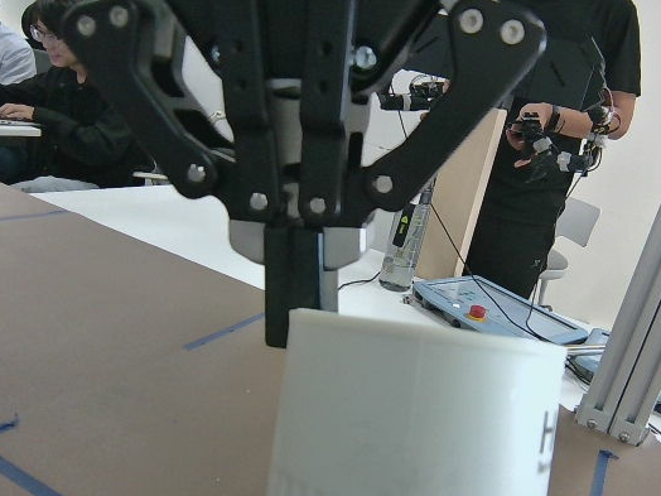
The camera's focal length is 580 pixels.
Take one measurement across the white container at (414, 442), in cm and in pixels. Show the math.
Physical size ~ 5.9 cm
Edges: (274, 446), (546, 483)
Size in pixels = sqrt((546 - 274)**2 + (483 - 446)**2) = 275 px
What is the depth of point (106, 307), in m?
0.619
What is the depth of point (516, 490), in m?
0.116
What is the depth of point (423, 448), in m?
0.110
